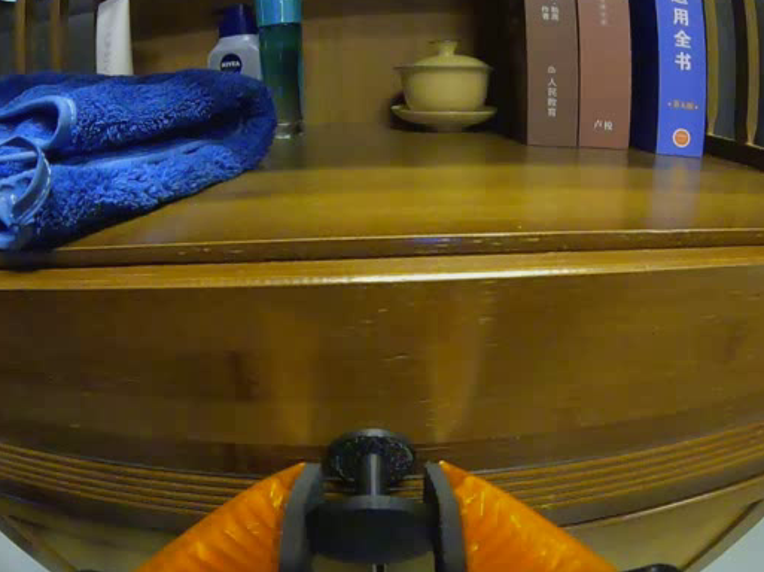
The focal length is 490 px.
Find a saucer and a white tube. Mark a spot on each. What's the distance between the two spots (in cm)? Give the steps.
Saucer: pixel (444, 119), depth ~ 34.8 cm
White tube: pixel (113, 33), depth ~ 31.5 cm
Offset in the image plane ~ 28.7 cm
Depth offset = 34.8 - 31.5 = 3.3 cm
Distance = sqrt(offset in the image plane**2 + depth offset**2) = sqrt(28.7**2 + 3.3**2) = 28.9 cm
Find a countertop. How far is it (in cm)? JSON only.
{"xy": [456, 201], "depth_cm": 16.3}
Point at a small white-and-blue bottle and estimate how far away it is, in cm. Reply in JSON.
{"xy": [233, 48], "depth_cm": 35.3}
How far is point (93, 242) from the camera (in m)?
0.130
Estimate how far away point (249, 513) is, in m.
0.108
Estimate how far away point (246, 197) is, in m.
0.177
